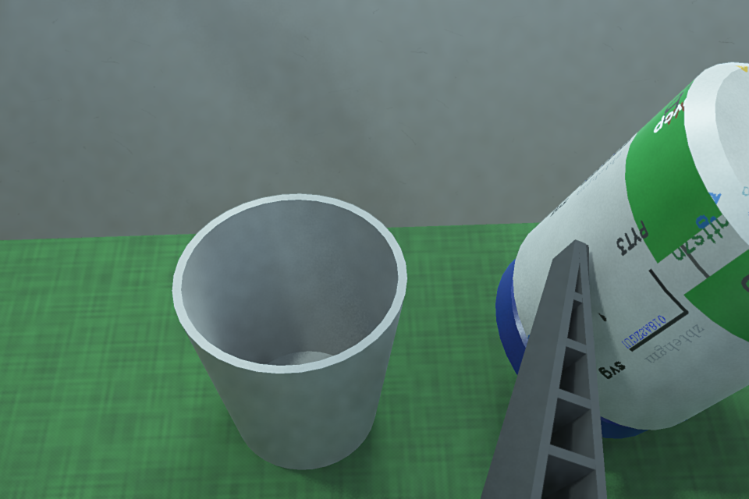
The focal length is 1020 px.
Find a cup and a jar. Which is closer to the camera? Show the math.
Cup: pixel (294, 313), depth ~ 41.0 cm
Jar: pixel (657, 261), depth ~ 30.3 cm
Comparison: 30.3 < 41.0
Closer to the camera: jar
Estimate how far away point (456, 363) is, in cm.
42.4
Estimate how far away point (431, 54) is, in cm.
71.3
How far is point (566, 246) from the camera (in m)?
0.34
